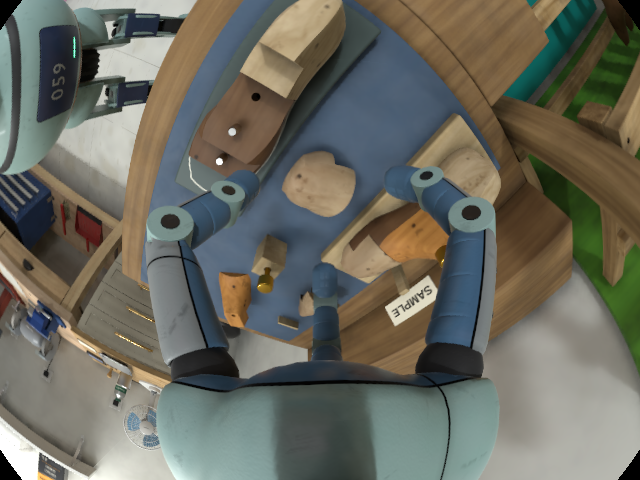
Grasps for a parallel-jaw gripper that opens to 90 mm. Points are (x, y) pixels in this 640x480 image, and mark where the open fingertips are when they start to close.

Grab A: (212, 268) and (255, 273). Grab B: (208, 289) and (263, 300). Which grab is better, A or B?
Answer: B

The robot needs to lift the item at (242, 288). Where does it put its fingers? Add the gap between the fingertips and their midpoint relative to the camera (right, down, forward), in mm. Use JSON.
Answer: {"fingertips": [[216, 292], [255, 298]], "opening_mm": 63, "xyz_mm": [-127, 84, 324]}

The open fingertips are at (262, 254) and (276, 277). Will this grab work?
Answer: Yes

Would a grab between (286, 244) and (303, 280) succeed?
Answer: No

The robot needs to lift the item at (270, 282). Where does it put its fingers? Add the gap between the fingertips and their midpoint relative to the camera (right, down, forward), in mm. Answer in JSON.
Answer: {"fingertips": [[250, 263], [285, 269]], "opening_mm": 39, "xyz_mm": [-57, 29, 248]}

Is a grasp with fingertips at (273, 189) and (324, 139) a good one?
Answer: No

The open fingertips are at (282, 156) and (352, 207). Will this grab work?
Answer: Yes

